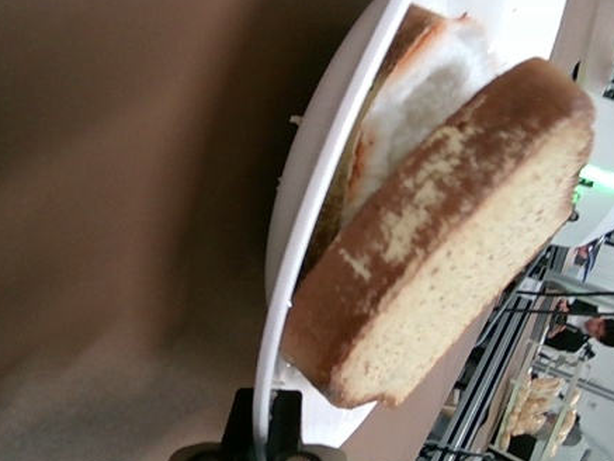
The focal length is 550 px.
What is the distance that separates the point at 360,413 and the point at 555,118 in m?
0.144

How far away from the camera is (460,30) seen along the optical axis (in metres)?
0.160

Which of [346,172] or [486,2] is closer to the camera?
[346,172]

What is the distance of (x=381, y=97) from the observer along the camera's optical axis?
142 mm

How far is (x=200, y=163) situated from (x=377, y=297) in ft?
0.179

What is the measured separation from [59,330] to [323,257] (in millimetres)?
61

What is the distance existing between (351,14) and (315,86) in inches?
1.13

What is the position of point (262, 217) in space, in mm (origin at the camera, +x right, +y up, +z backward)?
(-14, 4, -167)

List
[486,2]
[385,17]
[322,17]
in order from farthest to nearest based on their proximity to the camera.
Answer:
1. [486,2]
2. [322,17]
3. [385,17]

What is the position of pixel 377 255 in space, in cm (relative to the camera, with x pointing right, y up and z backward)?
(1.6, -0.6, -12.9)

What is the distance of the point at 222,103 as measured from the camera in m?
0.136

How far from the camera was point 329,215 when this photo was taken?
139 millimetres

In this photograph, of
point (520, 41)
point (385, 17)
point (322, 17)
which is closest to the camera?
point (385, 17)

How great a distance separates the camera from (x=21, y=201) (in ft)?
0.324

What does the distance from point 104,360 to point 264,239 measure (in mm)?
61

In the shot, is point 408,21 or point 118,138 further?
point 408,21

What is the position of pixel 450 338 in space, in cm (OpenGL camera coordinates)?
(4.8, -3.6, -18.4)

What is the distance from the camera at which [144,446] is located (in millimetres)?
154

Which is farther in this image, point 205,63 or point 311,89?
point 311,89

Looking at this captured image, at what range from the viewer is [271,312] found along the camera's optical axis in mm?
116

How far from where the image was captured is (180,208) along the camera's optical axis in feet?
0.444

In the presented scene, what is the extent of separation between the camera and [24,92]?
0.093 meters

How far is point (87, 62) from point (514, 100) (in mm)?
99
